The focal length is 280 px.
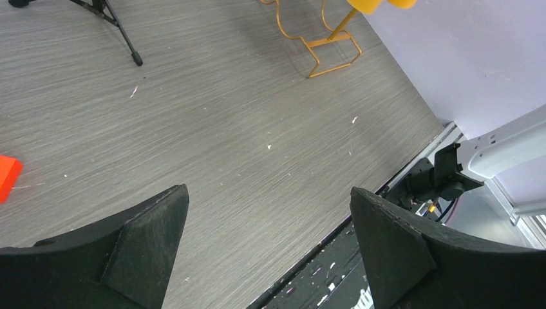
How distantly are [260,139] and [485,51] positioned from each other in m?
0.594

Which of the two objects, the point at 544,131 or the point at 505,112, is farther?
the point at 505,112

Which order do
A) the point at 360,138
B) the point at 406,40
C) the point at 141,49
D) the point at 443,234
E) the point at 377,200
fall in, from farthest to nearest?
1. the point at 406,40
2. the point at 360,138
3. the point at 141,49
4. the point at 377,200
5. the point at 443,234

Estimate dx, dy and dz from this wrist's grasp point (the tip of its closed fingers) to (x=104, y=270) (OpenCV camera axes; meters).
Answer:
(-0.043, 0.013, -0.074)

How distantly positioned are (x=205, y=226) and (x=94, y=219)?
146mm

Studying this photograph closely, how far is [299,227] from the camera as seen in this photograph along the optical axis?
478 millimetres

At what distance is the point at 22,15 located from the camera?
41.5cm

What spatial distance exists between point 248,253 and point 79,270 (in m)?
0.382

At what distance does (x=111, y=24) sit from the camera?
1.531 ft

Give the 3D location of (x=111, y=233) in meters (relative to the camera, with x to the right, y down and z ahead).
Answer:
(-0.047, 0.023, 0.080)

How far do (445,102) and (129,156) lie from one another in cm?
80.4

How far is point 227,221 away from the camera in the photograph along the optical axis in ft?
1.415

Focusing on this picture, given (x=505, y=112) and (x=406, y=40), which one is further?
(x=406, y=40)

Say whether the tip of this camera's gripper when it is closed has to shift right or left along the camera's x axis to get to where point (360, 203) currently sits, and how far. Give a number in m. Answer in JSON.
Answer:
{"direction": "right", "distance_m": 0.044}

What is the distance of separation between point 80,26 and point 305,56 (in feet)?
1.411

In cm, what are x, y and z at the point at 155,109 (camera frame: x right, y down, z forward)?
(-18.9, -7.4, 44.7)

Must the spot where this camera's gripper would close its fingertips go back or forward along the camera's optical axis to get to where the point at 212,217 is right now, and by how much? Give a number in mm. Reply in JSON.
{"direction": "forward", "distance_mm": 275}

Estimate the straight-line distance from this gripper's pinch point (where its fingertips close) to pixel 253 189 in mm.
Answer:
322

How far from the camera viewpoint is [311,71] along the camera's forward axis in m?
0.610

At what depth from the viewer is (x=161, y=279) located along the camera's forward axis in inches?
4.47

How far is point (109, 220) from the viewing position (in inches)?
3.69

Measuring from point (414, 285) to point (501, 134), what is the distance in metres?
0.479

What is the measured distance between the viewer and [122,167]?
1.301ft

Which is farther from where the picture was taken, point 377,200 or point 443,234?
point 377,200

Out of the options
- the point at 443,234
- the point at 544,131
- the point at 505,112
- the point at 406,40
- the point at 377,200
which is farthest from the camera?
the point at 406,40

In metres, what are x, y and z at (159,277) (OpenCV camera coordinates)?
(-0.045, 0.049, 0.111)

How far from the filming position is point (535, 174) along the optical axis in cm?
69.1
